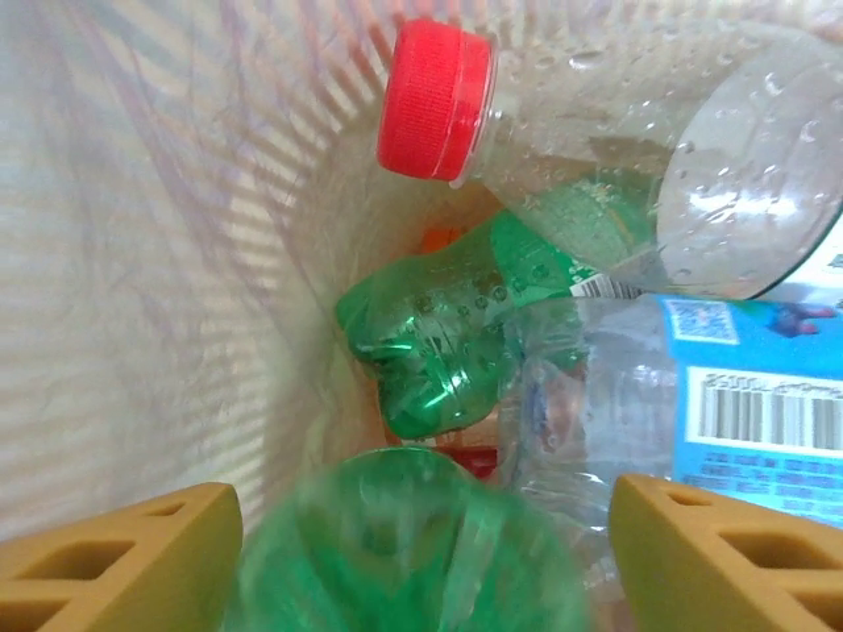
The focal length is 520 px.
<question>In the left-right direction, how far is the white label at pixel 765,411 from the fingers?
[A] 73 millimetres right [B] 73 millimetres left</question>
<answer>A</answer>
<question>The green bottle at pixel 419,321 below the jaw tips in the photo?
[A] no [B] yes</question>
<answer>A</answer>
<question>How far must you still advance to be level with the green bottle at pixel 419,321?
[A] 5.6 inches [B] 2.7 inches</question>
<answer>B</answer>
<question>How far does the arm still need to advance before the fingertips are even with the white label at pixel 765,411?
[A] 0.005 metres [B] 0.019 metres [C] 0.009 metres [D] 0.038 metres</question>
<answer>B</answer>
